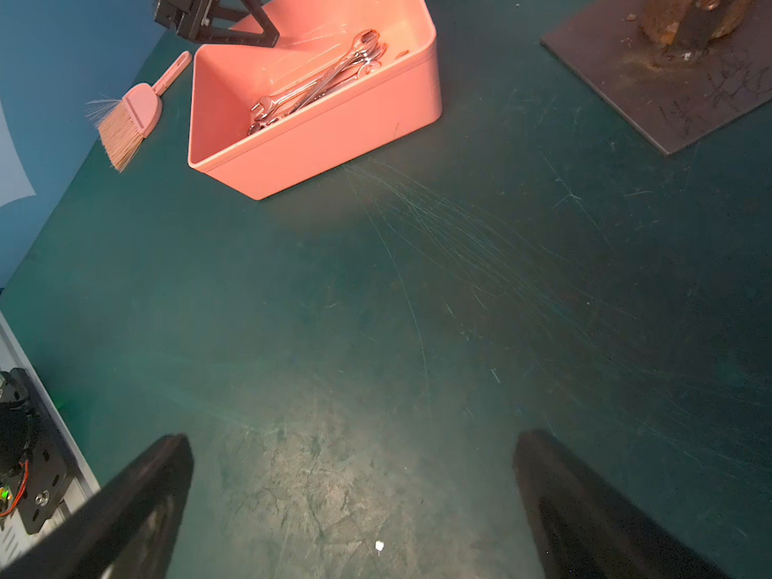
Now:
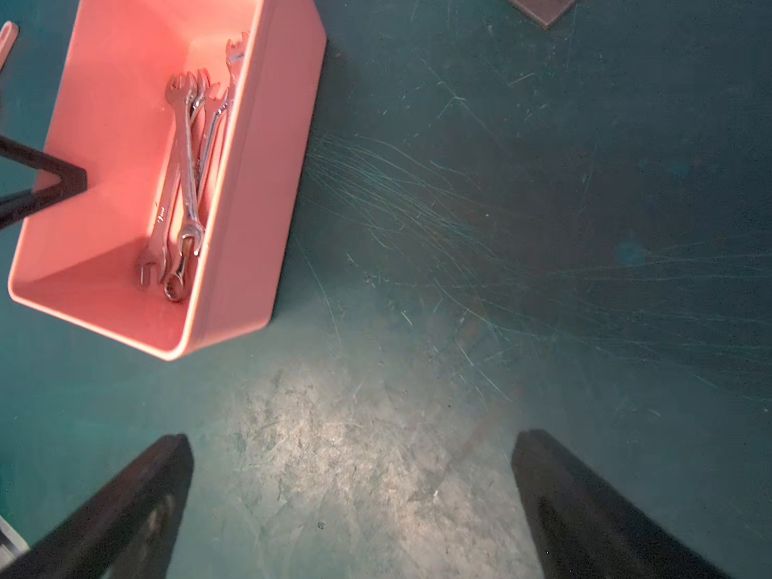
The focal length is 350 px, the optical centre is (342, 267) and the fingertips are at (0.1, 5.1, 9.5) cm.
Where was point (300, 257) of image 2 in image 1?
[401, 296]
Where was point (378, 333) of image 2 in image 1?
[465, 382]
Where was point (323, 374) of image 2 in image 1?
[406, 407]
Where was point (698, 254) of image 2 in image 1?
out of view
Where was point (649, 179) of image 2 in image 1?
[756, 310]
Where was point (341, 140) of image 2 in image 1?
[457, 206]
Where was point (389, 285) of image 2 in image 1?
[482, 342]
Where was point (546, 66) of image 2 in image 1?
[663, 188]
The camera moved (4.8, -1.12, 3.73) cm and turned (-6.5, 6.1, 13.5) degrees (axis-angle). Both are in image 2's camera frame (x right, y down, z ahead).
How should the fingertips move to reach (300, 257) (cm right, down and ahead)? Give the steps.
In image 1: (401, 296)
Lens distortion: small
Without the rotation = (401, 296) rotated by (6.5, -6.1, -13.5) degrees = (364, 246)
Parallax in x = 364 - 300 = 64 px
Pixels from centre = 364 - 342 = 22 px
Depth = (focal length * move right - pixels from centre * move ahead) / parallax = (350 * 4.8 - 22 * 3.73) / 64 = (1680 - 82.06) / 64 = 1597.94 / 64 = 25.0 cm
Right of the camera = (x - centre x) * depth / focal length = (300 - 342) * 25.0 / 350 = -3.0 cm
Down from the camera = (y - centre y) * depth / focal length = (257 - 267) * 25.0 / 350 = -0.7 cm
Offset = (right, down, depth) - fingertips = (-3.0, -0.7, 25.0) - (0.1, 5.1, 9.5) = (-3.1, -5.8, 15.5) cm
If I closed now, would that point be between the fingertips? no
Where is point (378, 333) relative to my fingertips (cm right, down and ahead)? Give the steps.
In image 1: (465, 382)
Lens distortion: small
Without the rotation = (465, 382) rotated by (6.5, -6.1, -13.5) degrees = (440, 311)
Parallax in x = 440 - 378 = 62 px
Pixels from centre = 440 - 342 = 98 px
Depth = (focal length * move right - pixels from centre * move ahead) / parallax = (350 * 4.8 - 98 * 3.73) / 62 = (1680 - 365.54) / 62 = 1314.46 / 62 = 21.2 cm
Right of the camera ≈ 2.2 cm
Down from the camera ≈ 3.7 cm
Offset = (right, down, depth) - fingertips = (2.2, 3.7, 21.2) - (0.1, 5.1, 9.5) = (2.1, -1.4, 11.7) cm
If I closed now, would that point be between the fingertips? no
